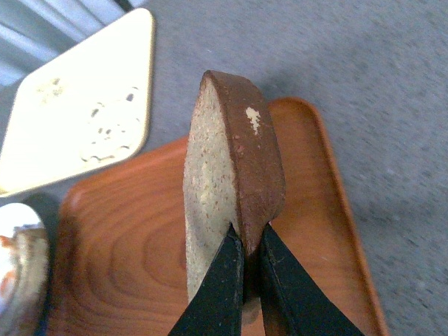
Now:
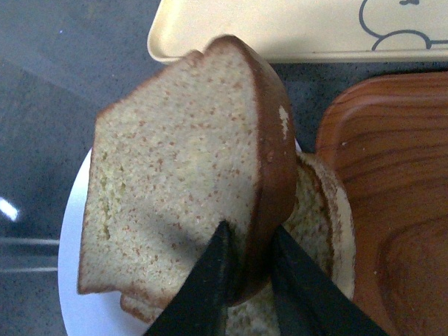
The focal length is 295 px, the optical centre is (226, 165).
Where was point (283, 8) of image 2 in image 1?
[54, 153]
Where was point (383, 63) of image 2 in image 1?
[87, 173]
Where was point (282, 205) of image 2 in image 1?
moved
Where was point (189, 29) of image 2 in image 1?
[16, 173]
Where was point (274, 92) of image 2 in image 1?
moved
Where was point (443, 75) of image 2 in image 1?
[99, 175]
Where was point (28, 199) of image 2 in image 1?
out of view
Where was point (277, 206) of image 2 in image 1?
moved
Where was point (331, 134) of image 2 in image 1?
[69, 213]
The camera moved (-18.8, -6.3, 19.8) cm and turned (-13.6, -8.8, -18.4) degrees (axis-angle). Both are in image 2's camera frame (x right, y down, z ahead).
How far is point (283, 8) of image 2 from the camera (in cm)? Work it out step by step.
In image 1: (54, 153)
Lens distortion: small
Corrected for the turn = (54, 153) rotated by (13.6, 8.8, 18.4) degrees = (125, 38)
Parallax in x = 125 - 283 = -158 px
Pixels from centre = 125 - 226 = -101 px
Depth = (focal length · move right - pixels from centre · move ahead) / parallax = (295 · (-18.8) - (-101) · 19.8) / (-158) = (-5546 - (-1999.8)) / (-158) = -3546.2 / (-158) = 22.4 cm
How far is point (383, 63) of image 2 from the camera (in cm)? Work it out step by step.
In image 1: (87, 173)
Lens distortion: small
Corrected for the turn = (87, 173) rotated by (13.6, 8.8, 18.4) degrees = (150, 68)
Parallax in x = 150 - 383 = -233 px
Pixels from centre = 150 - 226 = -76 px
Depth = (focal length · move right - pixels from centre · move ahead) / parallax = (295 · (-18.8) - (-76) · 19.8) / (-233) = (-5546 - (-1504.8)) / (-233) = -4041.2 / (-233) = 17.3 cm
